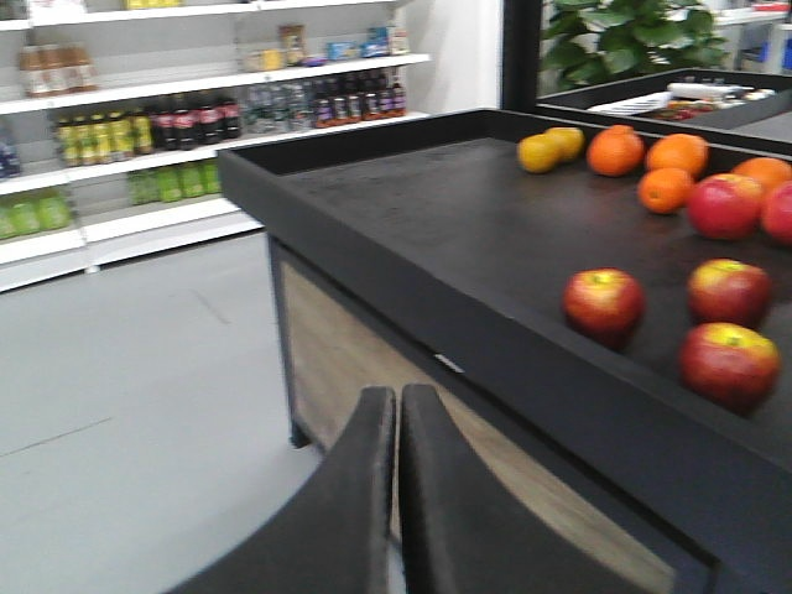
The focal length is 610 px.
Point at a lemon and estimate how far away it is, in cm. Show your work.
Location: (537, 151)
Endpoints: (517, 153), (561, 153)
Size in the image = 561 - 517 = 44 px
Physical size ≈ 8.7 cm
Depth = focal length * physical size / size in the image = 610 * 8.7 / 44 = 120.6 cm
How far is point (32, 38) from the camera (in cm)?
268.2
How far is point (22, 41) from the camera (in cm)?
266.5
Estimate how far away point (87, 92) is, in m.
2.66
